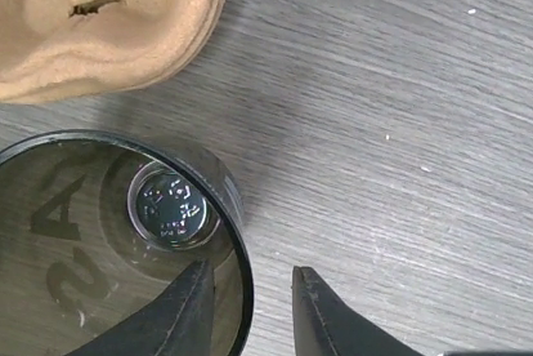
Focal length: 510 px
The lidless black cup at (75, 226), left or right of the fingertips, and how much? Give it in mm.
It's 67mm left.

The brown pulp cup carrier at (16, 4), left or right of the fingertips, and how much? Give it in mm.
It's 87mm left.

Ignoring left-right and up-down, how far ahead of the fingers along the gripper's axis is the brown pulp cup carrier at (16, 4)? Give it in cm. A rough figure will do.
Close to 9cm.

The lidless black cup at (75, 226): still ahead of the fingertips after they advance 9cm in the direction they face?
No

